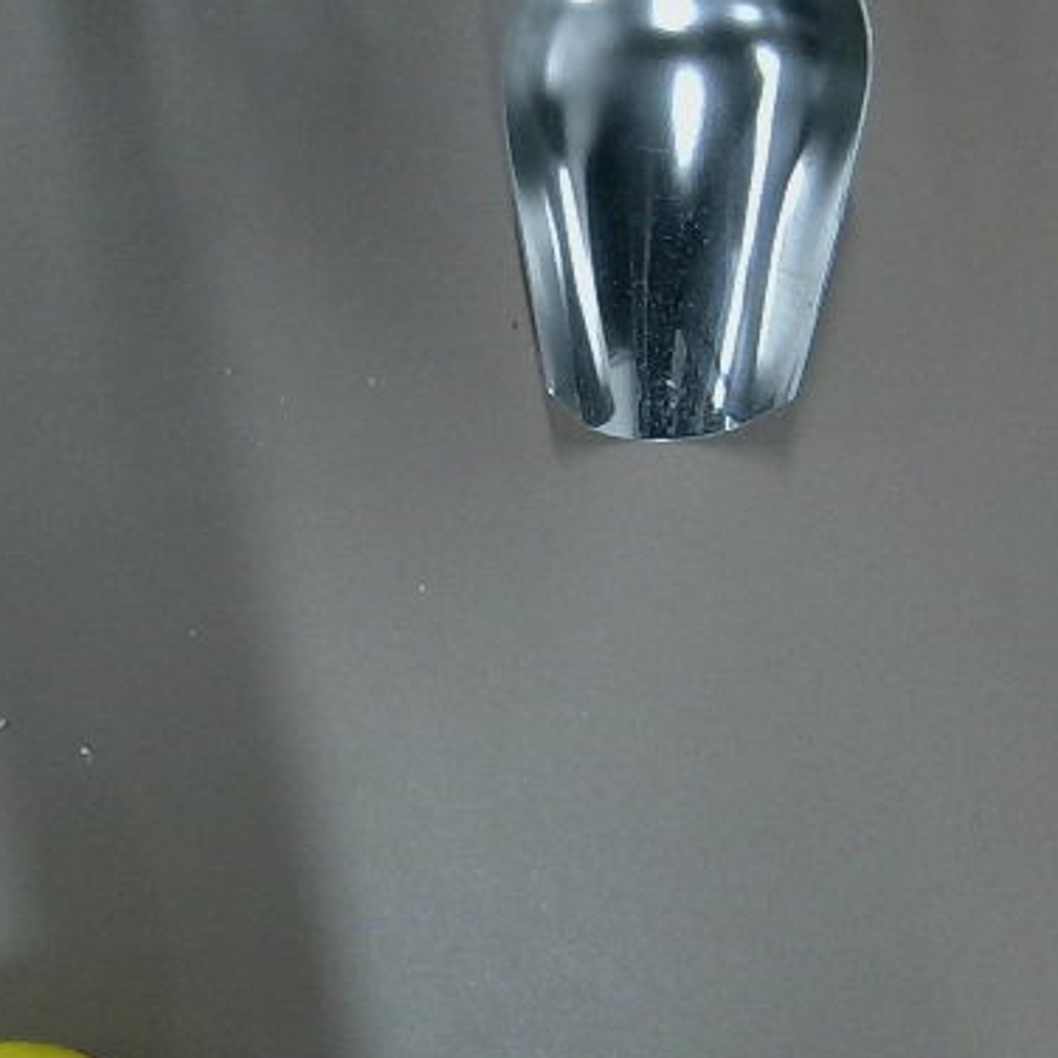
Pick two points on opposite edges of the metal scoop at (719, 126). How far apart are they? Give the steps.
Physical size: about 9.3 cm
Endpoints: (507, 126), (862, 126)
Apparent size = 862 - 507 = 355 px
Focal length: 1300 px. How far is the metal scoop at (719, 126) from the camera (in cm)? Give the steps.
Distance from the camera = focal length * physical size / apparent size = 1300 * 9.3 / 355 = 34.1 cm
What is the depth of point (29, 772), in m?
0.394
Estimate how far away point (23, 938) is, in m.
0.396
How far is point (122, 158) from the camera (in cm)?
38.8
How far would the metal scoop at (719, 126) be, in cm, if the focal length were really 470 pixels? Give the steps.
Distance from the camera = focal length * physical size / apparent size = 470 * 9.3 / 355 = 12.3 cm
